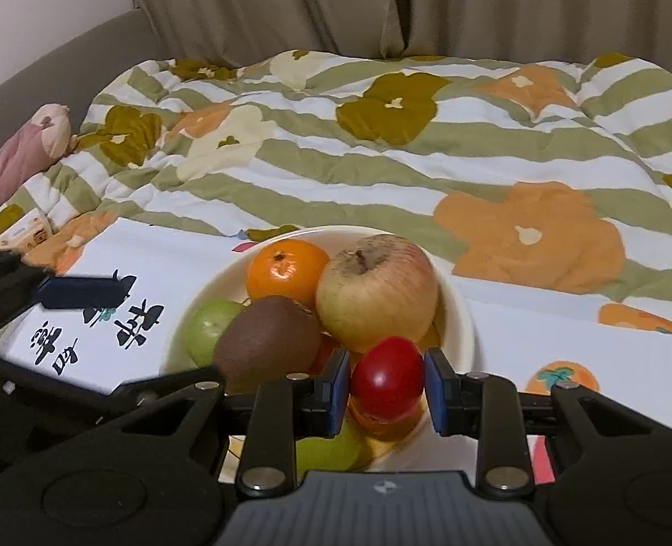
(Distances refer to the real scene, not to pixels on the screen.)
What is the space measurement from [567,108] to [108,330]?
0.900m

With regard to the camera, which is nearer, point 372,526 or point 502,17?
point 372,526

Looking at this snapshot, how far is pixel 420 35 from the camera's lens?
1.025 meters

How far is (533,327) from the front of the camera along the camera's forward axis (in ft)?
0.824

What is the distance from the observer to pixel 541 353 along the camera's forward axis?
235 mm

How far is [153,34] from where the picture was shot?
4.598 ft

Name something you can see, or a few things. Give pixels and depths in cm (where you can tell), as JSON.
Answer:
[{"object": "white bowl", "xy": [458, 307], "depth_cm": 23.4}, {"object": "pink soft toy", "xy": [24, 157]}, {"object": "small red fruit", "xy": [389, 377], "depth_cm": 12.7}, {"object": "rumpled striped floral quilt", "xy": [433, 151], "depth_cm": 72.0}, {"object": "brown kiwi", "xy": [266, 343], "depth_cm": 21.0}, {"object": "apple", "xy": [378, 296], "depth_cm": 21.6}]

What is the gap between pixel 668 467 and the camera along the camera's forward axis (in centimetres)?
4.6

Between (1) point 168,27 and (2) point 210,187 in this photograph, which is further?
(1) point 168,27

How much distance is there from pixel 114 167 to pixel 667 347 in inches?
46.32

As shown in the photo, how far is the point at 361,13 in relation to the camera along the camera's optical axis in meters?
0.983

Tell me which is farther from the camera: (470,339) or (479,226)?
(479,226)

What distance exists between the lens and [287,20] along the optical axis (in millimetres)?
1175

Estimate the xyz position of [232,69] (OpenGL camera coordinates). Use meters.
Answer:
(-0.423, 0.785, -1.448)

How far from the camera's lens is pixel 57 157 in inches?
37.55

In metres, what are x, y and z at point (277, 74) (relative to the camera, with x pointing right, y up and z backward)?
(-0.199, 0.629, -1.216)

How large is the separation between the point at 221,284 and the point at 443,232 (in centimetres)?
36.3

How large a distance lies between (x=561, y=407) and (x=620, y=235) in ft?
1.737
